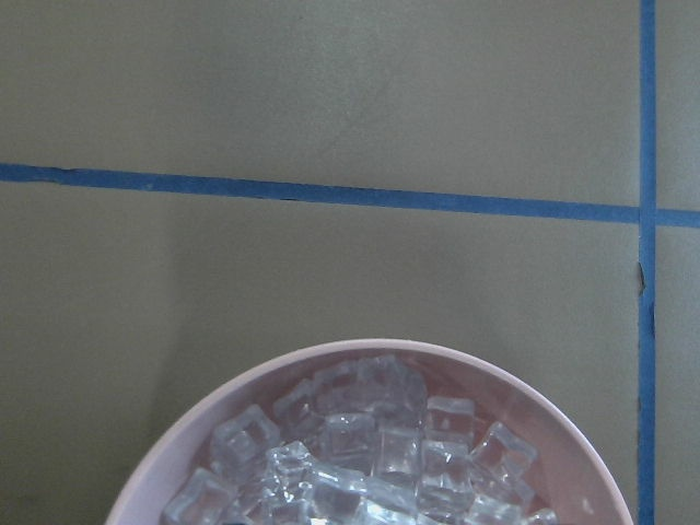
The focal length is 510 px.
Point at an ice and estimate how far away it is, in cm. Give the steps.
Pixel: (448, 415)
Opposite edges: (426, 419), (474, 423)
Size in the image = sqrt((474 - 426)^2 + (423 - 419)^2) = 48 px
Actual size: about 2.3 cm
Distance from the camera = focal length * actual size / size in the image = 510 * 2.3 / 48 = 24.4 cm
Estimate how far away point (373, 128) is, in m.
0.295
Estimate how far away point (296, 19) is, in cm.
29.8
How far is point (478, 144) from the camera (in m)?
0.299
